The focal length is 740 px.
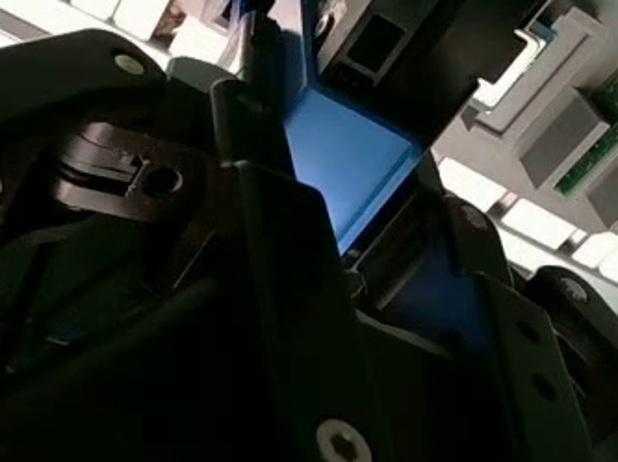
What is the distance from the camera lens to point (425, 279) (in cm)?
11.9

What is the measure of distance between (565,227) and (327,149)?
234 millimetres

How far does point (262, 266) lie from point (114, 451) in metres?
0.025

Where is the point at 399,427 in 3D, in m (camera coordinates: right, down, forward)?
(0.010, 0.021, 0.083)

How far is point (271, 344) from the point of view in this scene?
73mm

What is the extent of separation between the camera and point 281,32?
150 mm

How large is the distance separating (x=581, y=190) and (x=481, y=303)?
0.221m

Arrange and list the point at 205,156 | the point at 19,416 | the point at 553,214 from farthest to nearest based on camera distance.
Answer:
the point at 553,214 > the point at 205,156 > the point at 19,416

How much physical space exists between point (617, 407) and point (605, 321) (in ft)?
0.051

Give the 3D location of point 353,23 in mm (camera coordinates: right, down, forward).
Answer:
(7, -34, 116)

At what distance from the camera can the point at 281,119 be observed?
119 mm

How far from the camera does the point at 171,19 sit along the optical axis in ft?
0.871

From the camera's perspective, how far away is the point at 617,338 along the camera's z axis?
0.119 m

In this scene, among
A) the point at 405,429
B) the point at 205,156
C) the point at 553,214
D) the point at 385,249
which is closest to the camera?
the point at 405,429

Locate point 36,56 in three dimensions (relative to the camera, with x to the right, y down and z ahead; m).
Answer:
(-0.037, -0.024, 0.096)

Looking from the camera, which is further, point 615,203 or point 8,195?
point 615,203

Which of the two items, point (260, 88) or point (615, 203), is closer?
point (260, 88)

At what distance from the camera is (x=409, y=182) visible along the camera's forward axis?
138 mm

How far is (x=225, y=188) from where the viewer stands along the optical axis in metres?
0.095

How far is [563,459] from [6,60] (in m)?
0.082

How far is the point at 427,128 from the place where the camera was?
12.0 centimetres

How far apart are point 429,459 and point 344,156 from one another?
5.5cm

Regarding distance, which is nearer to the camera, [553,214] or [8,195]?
[8,195]
